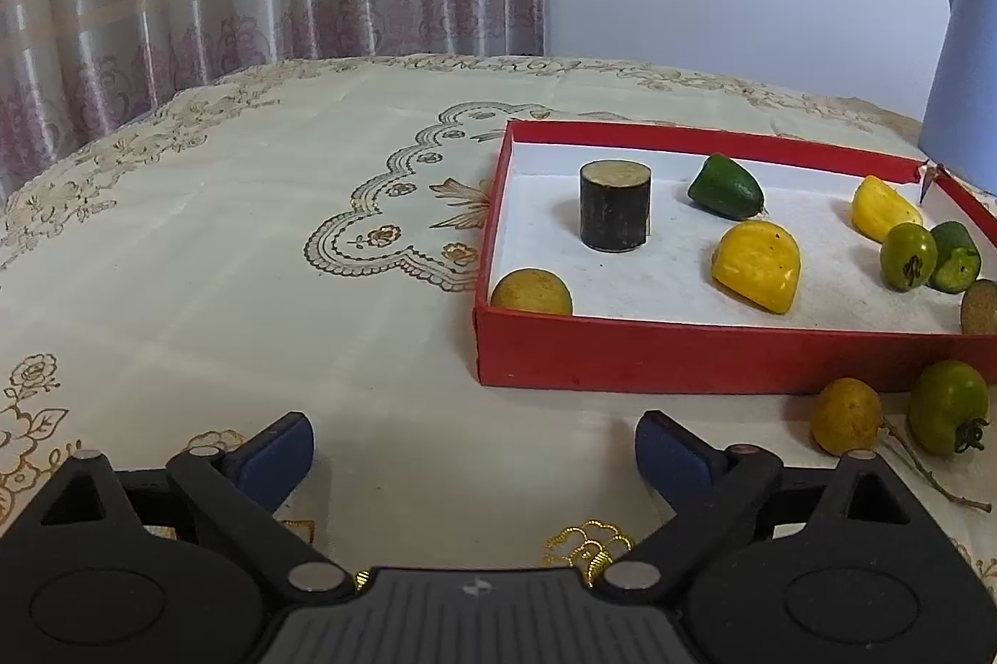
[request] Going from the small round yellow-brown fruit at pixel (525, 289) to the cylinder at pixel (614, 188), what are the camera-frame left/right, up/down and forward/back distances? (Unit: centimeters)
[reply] right 4.4 centimetres, up 4.4 centimetres, forward 4.6 centimetres
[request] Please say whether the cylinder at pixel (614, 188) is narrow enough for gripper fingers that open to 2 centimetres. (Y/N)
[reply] N
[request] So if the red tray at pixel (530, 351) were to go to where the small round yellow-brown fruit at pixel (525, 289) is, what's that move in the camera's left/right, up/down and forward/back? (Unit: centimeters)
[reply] left 0.0 centimetres, up 2.0 centimetres, forward 1.2 centimetres
